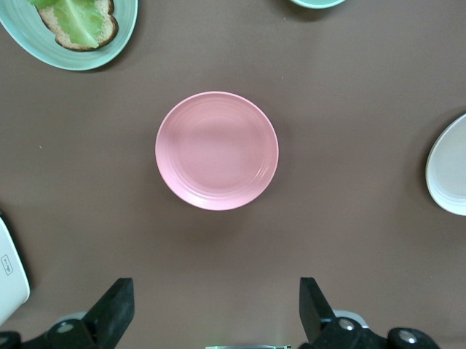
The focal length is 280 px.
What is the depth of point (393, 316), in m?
0.600
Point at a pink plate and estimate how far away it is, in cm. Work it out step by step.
Pixel: (216, 150)
Endpoints: (155, 151), (279, 151)
Size in the image = 279 - 155 = 124 px
Physical size ≈ 19.9 cm
Depth = focal length · physical size / size in the image = 280 · 19.9 / 124 = 44.9 cm
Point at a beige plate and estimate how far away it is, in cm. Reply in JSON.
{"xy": [448, 174], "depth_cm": 48.2}
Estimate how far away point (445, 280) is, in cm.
56.7
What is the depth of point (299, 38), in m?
0.418
